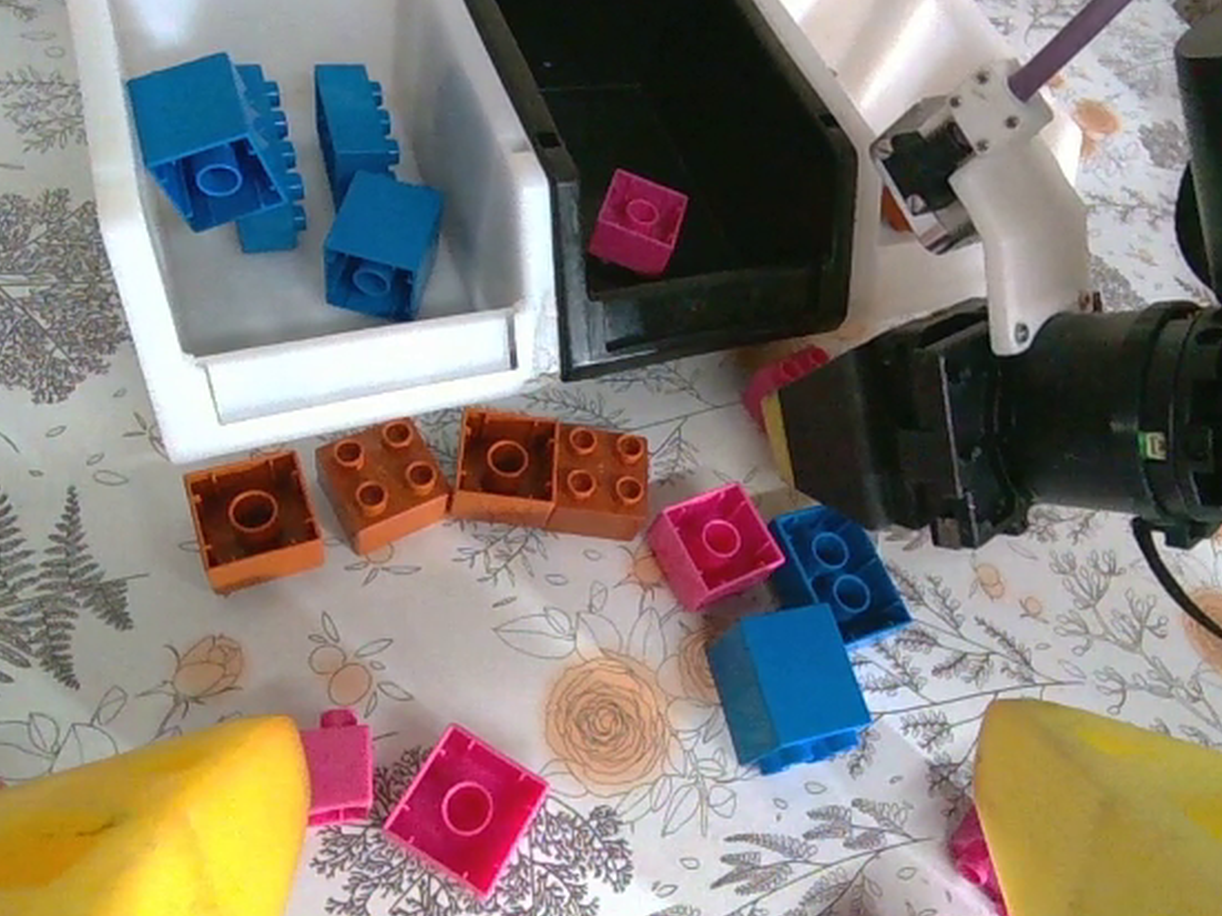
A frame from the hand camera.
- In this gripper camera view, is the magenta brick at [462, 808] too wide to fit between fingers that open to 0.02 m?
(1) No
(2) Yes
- 2
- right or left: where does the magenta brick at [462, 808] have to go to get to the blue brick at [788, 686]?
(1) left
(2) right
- 2
